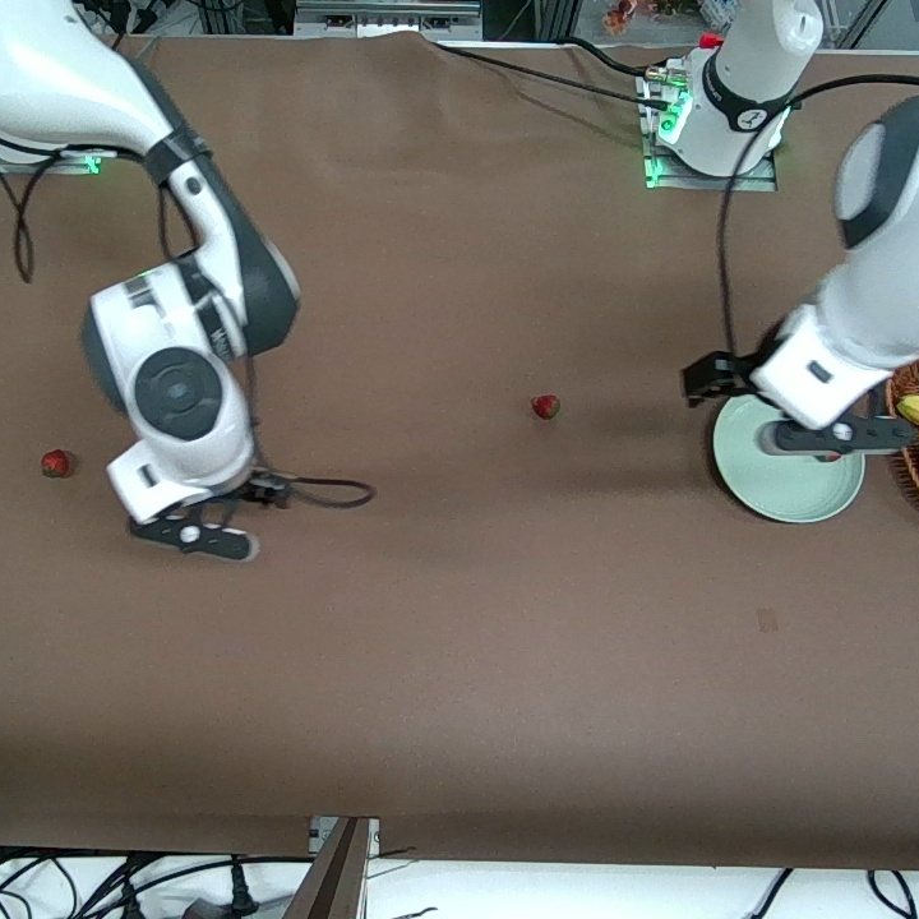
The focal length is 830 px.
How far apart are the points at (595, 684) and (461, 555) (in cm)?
22.4
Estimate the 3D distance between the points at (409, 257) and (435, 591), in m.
0.486
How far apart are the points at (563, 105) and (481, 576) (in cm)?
75.3
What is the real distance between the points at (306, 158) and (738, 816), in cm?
104.6
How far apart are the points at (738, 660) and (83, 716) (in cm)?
80.1
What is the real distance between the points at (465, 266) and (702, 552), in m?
0.510
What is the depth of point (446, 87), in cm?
127.0
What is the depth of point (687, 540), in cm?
107.3
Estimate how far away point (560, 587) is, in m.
1.054
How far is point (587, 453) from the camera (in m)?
1.109
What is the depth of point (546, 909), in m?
0.940
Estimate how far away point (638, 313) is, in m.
1.177
